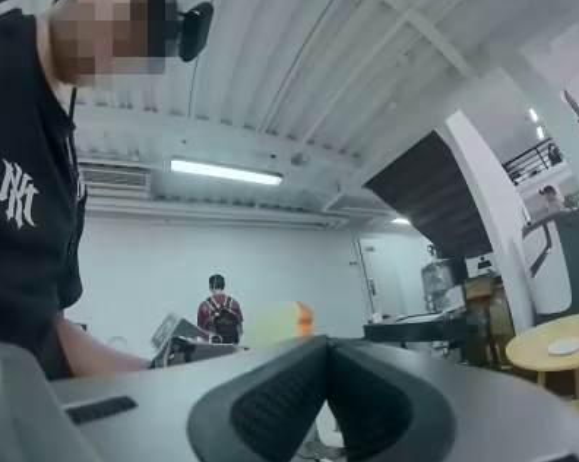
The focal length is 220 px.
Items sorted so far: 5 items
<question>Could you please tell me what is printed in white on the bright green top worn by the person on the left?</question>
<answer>The top is actually black, and it has a white interlocking-letter logo on it.</answer>
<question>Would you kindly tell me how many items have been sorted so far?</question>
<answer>So far, 5 items have been sorted.</answer>
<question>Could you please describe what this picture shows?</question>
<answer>A low, wide-angle view from behind dark gripper jaws shows a white-walled indoor workspace with a person in a black sleeveless top close by on the left, someone wearing a backpack further back, and a round table on the right.</answer>
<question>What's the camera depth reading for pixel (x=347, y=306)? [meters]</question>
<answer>3.74 meters</answer>
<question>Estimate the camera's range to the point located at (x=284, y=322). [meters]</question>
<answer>0.25 meters</answer>
